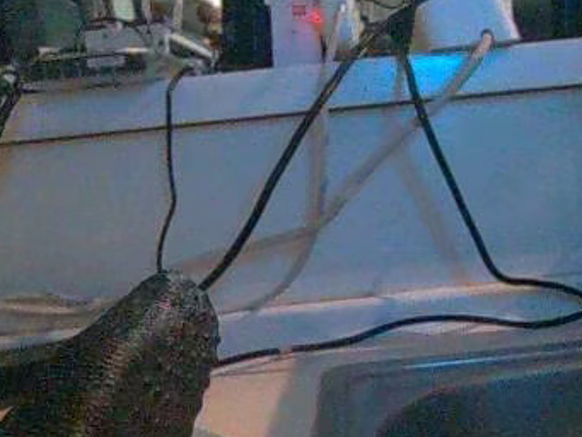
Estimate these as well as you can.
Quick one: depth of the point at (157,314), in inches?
Maybe 3.5in.
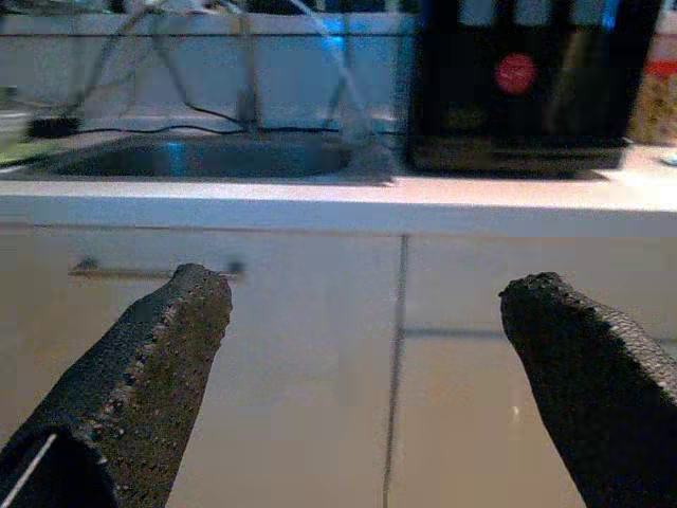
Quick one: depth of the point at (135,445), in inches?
Maybe 2.4in.
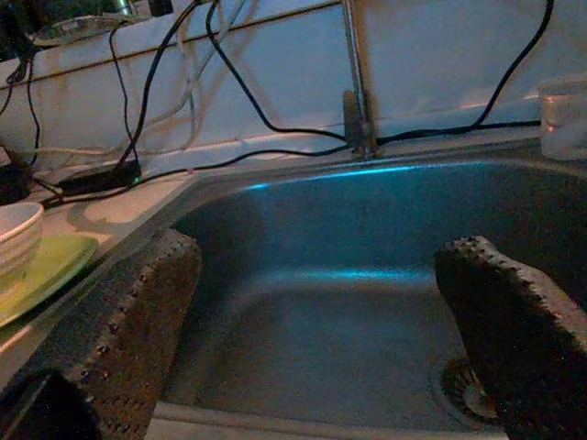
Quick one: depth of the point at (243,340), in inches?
Maybe 18.9in.
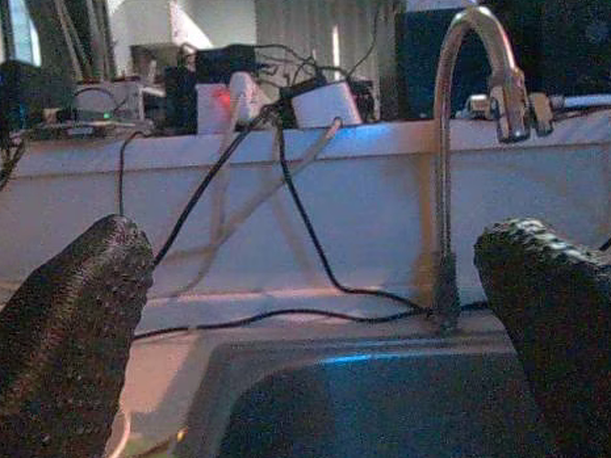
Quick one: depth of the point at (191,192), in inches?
Maybe 23.8in.
